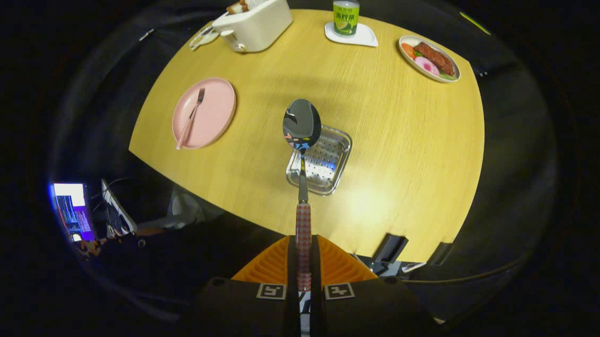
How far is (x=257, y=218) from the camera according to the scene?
1.168 feet

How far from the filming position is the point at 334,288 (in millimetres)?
61

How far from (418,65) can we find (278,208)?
50.6 cm

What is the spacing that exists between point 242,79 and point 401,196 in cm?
48.3

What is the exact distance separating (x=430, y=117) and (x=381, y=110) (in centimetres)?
12.6

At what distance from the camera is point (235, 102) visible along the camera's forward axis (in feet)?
1.207

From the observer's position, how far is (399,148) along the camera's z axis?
30.7 centimetres

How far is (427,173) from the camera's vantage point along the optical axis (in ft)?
0.971

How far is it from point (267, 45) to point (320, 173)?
0.407 meters

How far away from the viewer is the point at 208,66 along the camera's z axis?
0.397 m

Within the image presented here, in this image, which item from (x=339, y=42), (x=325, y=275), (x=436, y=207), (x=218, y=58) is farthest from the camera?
(x=218, y=58)

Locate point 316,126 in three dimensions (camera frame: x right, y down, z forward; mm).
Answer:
(18, -51, 179)

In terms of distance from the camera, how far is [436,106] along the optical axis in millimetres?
288

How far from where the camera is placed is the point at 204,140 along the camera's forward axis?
371 millimetres

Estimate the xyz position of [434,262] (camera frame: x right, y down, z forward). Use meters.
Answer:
(0.327, 0.264, 0.262)

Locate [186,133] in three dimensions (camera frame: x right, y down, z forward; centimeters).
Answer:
(-30.2, -10.8, 38.0)

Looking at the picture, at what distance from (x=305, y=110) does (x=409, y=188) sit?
10.89 inches

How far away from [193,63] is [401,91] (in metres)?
0.652

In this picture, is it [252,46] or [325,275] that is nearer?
[325,275]

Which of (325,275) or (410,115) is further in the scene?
(410,115)

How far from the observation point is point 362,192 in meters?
0.319

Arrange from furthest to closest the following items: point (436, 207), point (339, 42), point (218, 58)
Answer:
point (218, 58) → point (339, 42) → point (436, 207)
